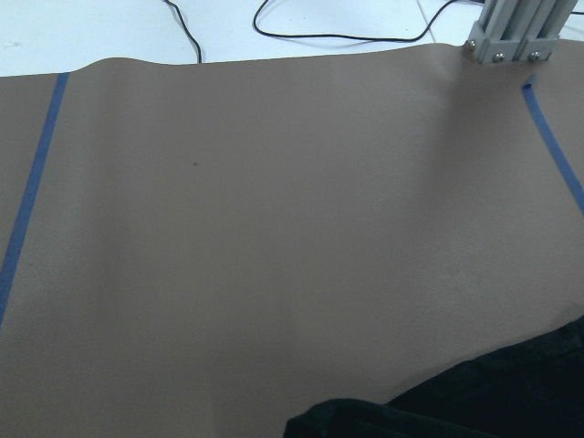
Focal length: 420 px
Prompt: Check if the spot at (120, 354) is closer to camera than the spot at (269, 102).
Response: yep

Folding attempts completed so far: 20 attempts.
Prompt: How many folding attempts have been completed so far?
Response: A total of 20 folding attempts have been completed so far.

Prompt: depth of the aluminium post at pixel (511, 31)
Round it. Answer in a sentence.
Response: Looking through the camera, the aluminium post at pixel (511, 31) is about 35 cm away.

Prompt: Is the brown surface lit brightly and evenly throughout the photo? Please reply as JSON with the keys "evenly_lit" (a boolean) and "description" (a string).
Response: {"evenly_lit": false, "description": "The brown surface is rather dim and shaded unevenly, with darker areas in places."}

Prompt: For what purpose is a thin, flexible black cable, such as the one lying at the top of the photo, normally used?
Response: Such a cable is normally used to carry electrical power or data between devices.

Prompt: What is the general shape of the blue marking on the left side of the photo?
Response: A long, straight, narrow strip.

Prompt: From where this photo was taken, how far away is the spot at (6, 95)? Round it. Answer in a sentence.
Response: Looking through the camera, the spot at (6, 95) is about 36 cm away.

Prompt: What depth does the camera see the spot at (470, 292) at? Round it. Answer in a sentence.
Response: Relative to the camera, the spot at (470, 292) sits at a depth of 27 cm.

